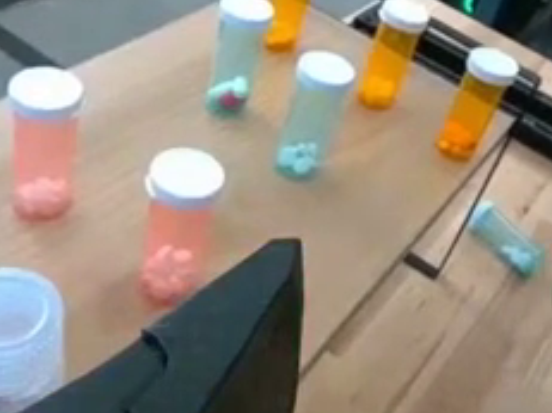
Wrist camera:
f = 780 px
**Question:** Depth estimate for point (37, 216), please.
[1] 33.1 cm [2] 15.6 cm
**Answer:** 1

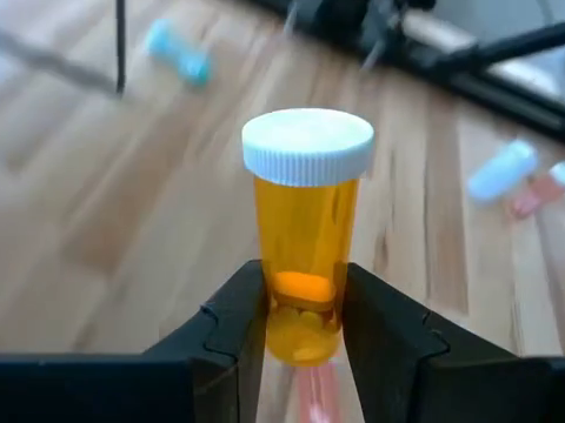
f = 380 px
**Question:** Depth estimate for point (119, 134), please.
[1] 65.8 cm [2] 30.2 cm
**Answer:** 2

